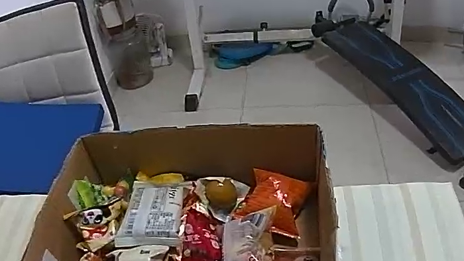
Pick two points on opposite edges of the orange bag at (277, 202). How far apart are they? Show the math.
Real size ≈ 6.9 cm
Opposite edges: (248, 194), (300, 210)
Size in pixels = √((300 − 248)² + (210 − 194)²) = 54 px
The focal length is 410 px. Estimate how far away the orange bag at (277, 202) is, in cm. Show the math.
Depth = focal length × real size / size in pixels = 410 × 6.9 / 54 = 52.4 cm
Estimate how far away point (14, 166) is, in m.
0.955
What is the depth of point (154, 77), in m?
2.113
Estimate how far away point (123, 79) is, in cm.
206.8
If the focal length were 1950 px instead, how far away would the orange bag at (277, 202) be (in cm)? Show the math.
Depth = focal length × real size / size in pixels = 1950 × 6.9 / 54 = 249.2 cm
